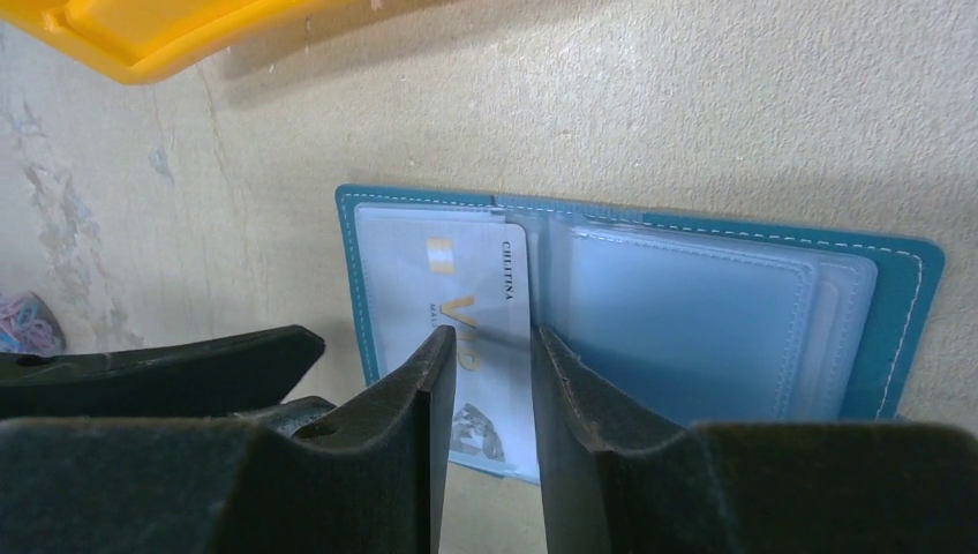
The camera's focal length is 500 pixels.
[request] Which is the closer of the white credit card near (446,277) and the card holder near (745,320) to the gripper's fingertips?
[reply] white credit card
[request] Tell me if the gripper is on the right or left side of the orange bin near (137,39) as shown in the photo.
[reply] right
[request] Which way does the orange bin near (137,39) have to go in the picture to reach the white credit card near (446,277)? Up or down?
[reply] down
